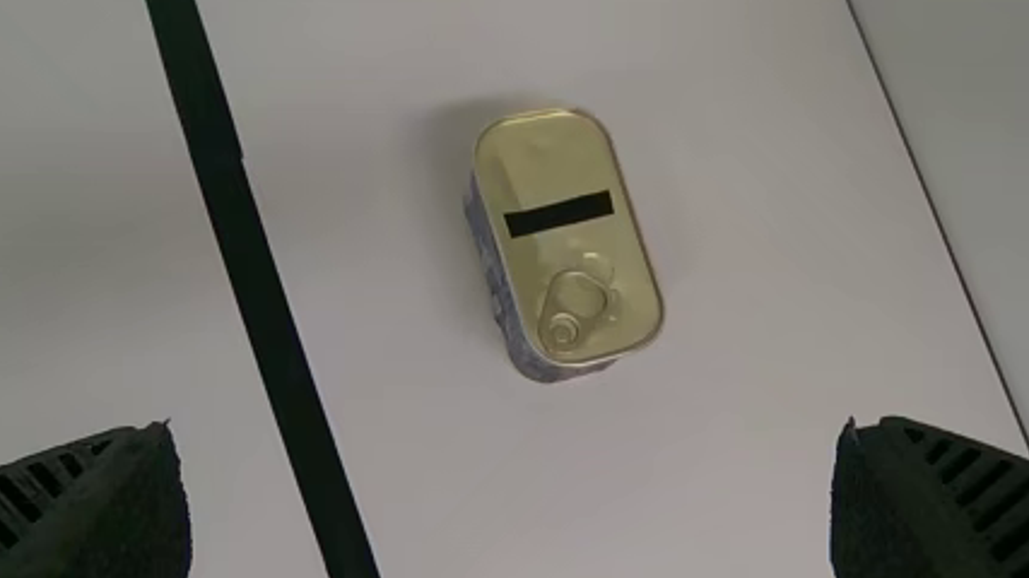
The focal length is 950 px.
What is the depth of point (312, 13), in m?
0.40
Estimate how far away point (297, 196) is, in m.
0.38
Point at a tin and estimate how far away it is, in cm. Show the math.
Pixel: (567, 232)
Edges: (514, 114), (599, 370)
Span in pixels = √((599 − 514)² + (370 − 114)²) = 270 px
Physical span ≈ 10.4 cm
Depth = focal length × physical span / span in pixels = 950 × 10.4 / 270 = 36.6 cm
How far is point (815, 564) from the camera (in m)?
0.41
